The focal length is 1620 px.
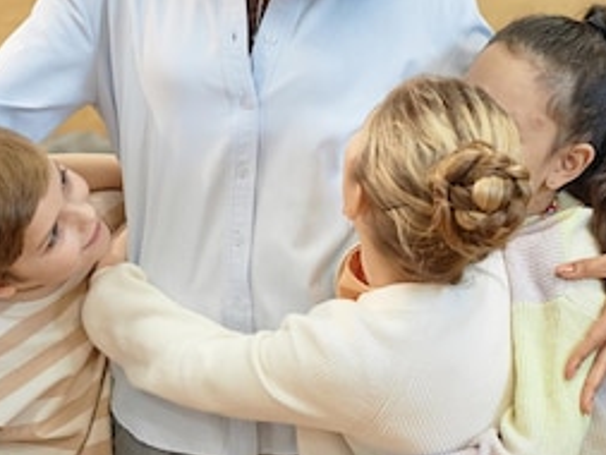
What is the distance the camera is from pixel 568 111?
1.61m

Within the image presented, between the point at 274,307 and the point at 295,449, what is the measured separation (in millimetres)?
145

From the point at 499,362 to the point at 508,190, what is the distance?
0.70 ft

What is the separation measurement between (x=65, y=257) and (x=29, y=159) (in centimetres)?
11

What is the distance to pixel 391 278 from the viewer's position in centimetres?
148

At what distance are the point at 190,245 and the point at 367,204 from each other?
214 mm

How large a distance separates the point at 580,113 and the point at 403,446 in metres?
0.38

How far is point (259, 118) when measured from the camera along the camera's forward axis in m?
1.53

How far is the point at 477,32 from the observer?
5.36ft

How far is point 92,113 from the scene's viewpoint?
3.20 meters

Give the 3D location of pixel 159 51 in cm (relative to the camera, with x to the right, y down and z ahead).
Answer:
(-14, -17, 154)

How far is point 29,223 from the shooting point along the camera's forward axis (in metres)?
1.55

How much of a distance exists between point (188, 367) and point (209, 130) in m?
0.22

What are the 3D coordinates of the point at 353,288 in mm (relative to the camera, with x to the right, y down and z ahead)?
(47, 56, 1505)

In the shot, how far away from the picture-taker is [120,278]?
5.24ft

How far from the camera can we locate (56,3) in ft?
5.28

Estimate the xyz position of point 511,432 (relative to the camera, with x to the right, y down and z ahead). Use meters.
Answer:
(0.19, 0.19, 1.52)

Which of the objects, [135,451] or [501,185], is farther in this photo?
[135,451]

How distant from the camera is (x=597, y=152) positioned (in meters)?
1.65
